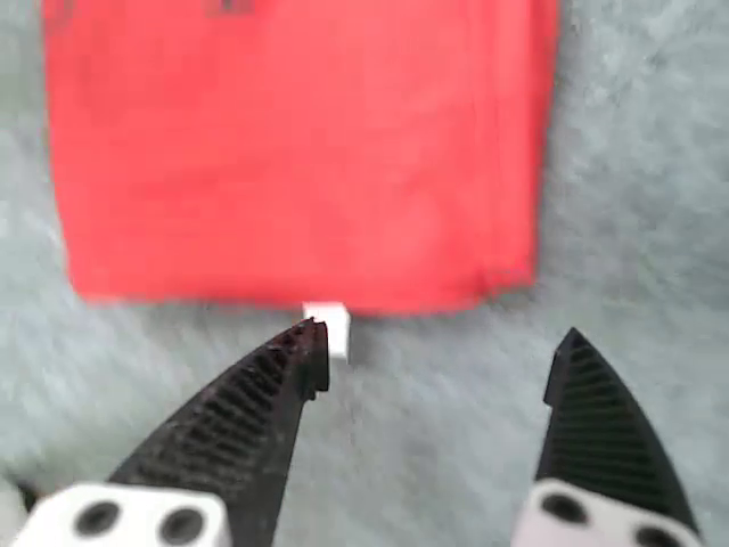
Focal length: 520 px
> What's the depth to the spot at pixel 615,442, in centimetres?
8.9 cm
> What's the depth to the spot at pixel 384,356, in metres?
0.203 m
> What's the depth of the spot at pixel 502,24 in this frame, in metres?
0.160 m
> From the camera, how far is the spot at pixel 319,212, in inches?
7.3 in
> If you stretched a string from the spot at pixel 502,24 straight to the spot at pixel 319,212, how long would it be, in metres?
0.085 m
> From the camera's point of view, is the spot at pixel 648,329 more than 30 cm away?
no
